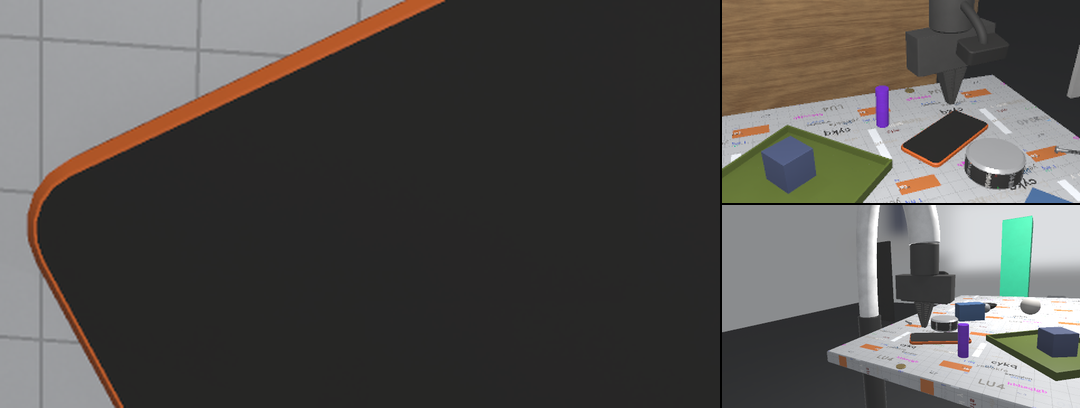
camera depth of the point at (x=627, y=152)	15 centimeters
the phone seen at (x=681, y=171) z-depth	15 centimeters
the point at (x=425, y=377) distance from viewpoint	16 centimeters
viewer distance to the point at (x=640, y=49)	14 centimeters
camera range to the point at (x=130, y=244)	16 centimeters
